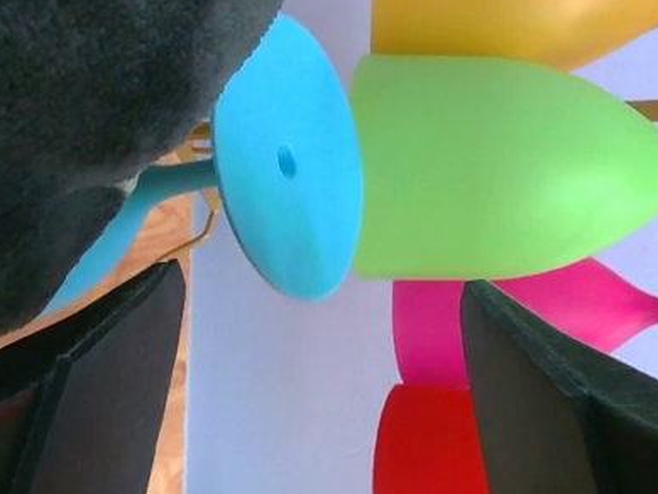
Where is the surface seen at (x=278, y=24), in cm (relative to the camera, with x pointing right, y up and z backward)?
(-1.3, 5.7, -16.6)

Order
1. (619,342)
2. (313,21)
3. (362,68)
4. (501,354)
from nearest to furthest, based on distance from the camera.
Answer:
(501,354) → (362,68) → (619,342) → (313,21)

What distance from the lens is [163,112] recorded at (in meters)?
0.100

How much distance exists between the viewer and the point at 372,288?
1.818 feet

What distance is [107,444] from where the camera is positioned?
0.103 metres

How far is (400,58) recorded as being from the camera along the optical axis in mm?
227

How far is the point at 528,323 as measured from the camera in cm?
11.3

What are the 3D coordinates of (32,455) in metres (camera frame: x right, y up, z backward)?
(-0.034, -0.024, -0.077)

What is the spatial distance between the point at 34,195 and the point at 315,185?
0.091m

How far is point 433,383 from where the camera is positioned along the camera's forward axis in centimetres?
30.0

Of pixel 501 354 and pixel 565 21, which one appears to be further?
pixel 565 21

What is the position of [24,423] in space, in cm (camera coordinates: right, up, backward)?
(-3.4, -2.0, -7.4)

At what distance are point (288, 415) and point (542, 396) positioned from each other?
49.6 cm

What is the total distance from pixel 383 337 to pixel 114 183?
1.484 feet

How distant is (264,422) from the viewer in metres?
0.577

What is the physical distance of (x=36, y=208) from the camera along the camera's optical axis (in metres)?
0.102

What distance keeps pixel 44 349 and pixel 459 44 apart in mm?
186

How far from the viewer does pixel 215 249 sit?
578 mm

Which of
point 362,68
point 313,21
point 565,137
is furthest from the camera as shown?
point 313,21

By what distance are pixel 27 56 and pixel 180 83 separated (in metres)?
0.027

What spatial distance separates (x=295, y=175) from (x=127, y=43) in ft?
0.305

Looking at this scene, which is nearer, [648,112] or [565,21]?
[565,21]

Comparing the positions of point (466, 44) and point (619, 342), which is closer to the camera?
point (466, 44)
